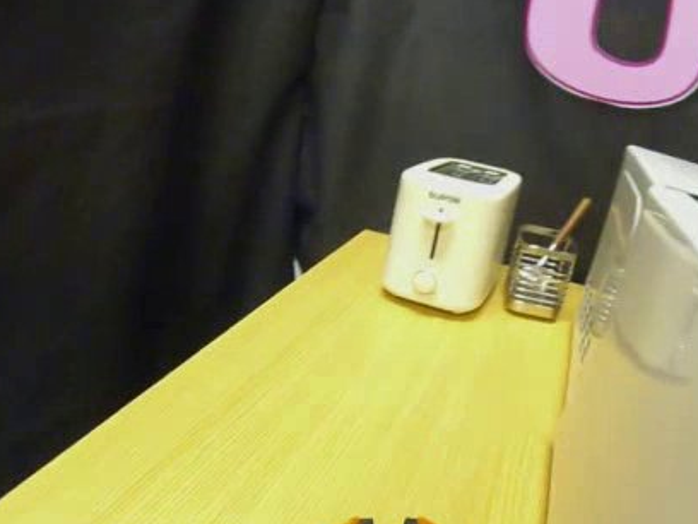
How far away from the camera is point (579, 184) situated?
29.47 inches

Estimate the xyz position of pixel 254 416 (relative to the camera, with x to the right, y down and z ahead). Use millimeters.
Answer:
(-76, 136, 407)

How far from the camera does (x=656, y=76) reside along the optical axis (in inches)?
24.61

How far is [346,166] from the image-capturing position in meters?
0.872

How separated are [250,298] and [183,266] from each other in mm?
201

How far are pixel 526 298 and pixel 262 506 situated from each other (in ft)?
1.492

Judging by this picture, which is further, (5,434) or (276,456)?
(5,434)

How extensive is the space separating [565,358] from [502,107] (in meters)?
0.442

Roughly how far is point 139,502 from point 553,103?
29.64 inches

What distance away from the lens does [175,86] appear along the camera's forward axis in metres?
0.609

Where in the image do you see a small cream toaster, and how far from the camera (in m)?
(455, 235), 0.589 m

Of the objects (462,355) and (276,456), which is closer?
(276,456)

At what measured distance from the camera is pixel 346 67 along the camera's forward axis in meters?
0.806

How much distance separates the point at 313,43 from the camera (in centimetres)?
80.7

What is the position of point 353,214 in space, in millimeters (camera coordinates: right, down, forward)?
(7, -89, 908)

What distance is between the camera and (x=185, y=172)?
704mm

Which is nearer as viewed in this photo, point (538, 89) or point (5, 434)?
point (5, 434)

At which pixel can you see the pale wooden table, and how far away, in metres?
(308, 437), 0.392 metres

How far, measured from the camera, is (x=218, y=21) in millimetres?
653
